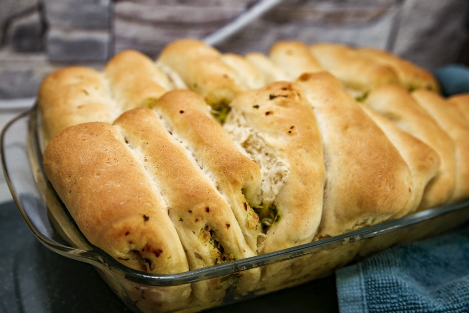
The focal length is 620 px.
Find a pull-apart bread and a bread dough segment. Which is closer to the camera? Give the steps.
Pull-apart bread: pixel (248, 154), depth ≈ 35.9 cm
Bread dough segment: pixel (189, 200), depth ≈ 31.0 cm
Depths: 31.0 < 35.9
Answer: bread dough segment
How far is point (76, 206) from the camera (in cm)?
31.0
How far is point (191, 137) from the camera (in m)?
0.341
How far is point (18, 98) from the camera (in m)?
0.489
